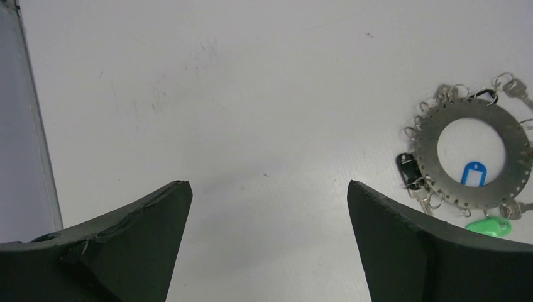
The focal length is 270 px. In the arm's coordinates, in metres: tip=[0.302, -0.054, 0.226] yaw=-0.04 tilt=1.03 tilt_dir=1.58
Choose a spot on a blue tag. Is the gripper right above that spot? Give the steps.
Blue tag: at (474, 166)
Spot straight below the gripper: (283, 192)
Error right in the image ≈ 0.237 m
Error up in the image ≈ 0.031 m
Image right, in the arm's axes = (cos(yaw), sin(yaw)) = (cos(-0.04), sin(-0.04)) = (0.999, -0.040)
Image up, in the arm's axes = (-sin(yaw), cos(yaw)) = (0.040, 0.999)
Move = error right × image right + error up × image up = 0.237 × (0.999, -0.040) + 0.031 × (0.040, 0.999) = (0.238, 0.021) m
Goal = tip + move = (0.302, -0.054) + (0.238, 0.021) = (0.540, -0.033) m
Length of the move = √(0.238² + 0.021²) = 0.239 m
Lined up (within 0.02 m)? 0.239 ≥ 0.02, so no
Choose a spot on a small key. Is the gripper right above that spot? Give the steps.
Small key: at (515, 88)
Spot straight below the gripper: (283, 192)
Error right in the image ≈ 0.295 m
Error up in the image ≈ 0.131 m
Image right, in the arm's axes = (cos(yaw), sin(yaw)) = (cos(-0.04), sin(-0.04)) = (0.999, -0.040)
Image up, in the arm's axes = (-sin(yaw), cos(yaw)) = (0.040, 0.999)
Move = error right × image right + error up × image up = 0.295 × (0.999, -0.040) + 0.131 × (0.040, 0.999) = (0.300, 0.119) m
Goal = tip + move = (0.302, -0.054) + (0.300, 0.119) = (0.602, 0.065) m
Length of the move = √(0.300² + 0.119²) = 0.323 m
Lined up (within 0.02 m)? 0.323 ≥ 0.02, so no
